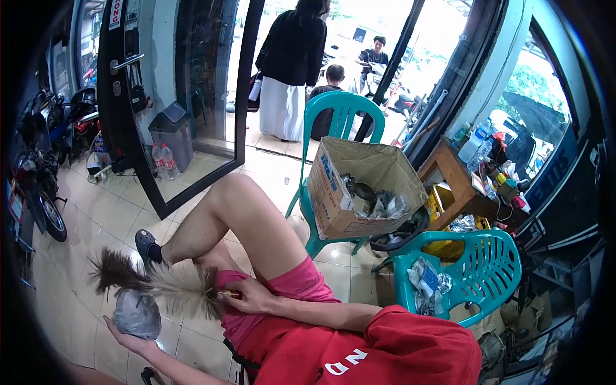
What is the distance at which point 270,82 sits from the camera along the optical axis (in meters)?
1.576

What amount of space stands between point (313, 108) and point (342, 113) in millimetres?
167

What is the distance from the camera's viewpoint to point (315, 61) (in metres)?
1.552

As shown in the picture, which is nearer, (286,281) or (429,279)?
(286,281)

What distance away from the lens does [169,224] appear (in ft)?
3.418

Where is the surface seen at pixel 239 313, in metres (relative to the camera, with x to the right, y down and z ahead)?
(-0.186, 0.322, 0.410)

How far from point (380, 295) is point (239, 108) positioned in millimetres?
1559

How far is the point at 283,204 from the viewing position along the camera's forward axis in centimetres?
143.1

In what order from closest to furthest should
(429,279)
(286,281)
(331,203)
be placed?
(286,281) < (331,203) < (429,279)

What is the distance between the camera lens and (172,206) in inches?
42.80

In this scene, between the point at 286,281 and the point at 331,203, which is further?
the point at 331,203

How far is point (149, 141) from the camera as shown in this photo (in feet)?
4.058

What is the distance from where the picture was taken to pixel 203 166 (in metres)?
1.467

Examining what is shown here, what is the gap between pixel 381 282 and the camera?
1196 millimetres

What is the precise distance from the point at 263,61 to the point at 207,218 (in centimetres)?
170.4

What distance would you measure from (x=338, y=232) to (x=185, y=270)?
55.6 cm

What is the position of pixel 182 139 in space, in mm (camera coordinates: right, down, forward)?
(-931, -358, 1168)

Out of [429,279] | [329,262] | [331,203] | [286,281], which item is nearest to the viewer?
[286,281]

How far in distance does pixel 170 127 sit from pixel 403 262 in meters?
1.656

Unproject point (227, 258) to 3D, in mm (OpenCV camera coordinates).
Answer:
(-248, 202, 512)

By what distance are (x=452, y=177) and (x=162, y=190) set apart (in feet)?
6.999

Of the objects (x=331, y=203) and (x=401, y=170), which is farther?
(x=401, y=170)

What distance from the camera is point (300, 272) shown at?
0.452 metres
